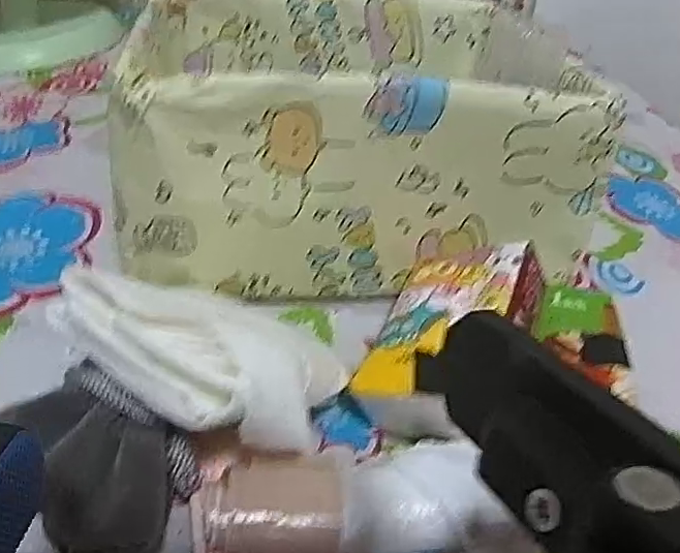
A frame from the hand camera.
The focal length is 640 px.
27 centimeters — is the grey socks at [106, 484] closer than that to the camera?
yes
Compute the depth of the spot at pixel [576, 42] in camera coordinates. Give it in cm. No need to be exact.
73 centimeters
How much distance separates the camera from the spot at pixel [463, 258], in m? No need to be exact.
0.24 meters
